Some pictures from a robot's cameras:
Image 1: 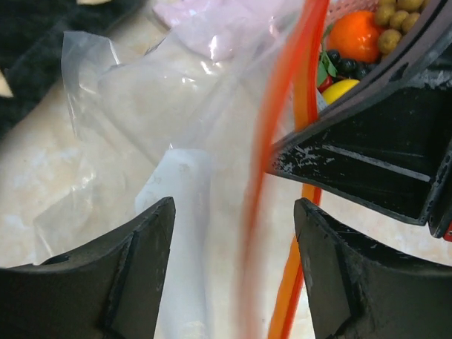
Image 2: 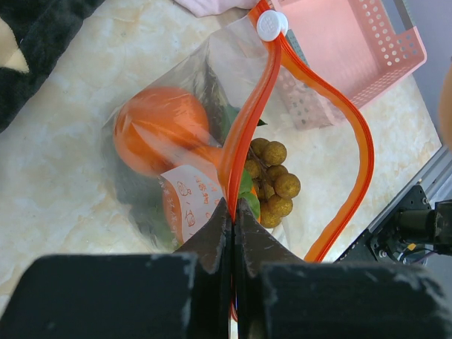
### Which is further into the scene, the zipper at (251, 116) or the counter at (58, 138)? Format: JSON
{"answer": "counter"}

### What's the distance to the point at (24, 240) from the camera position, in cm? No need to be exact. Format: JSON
{"answer_cm": 29}

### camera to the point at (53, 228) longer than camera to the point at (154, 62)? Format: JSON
{"answer": false}

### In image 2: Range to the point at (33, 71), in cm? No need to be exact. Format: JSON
{"answer_cm": 26}

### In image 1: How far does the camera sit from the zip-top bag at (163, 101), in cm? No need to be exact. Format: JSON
{"answer_cm": 37}

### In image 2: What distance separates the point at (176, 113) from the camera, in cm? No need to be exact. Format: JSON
{"answer_cm": 20}

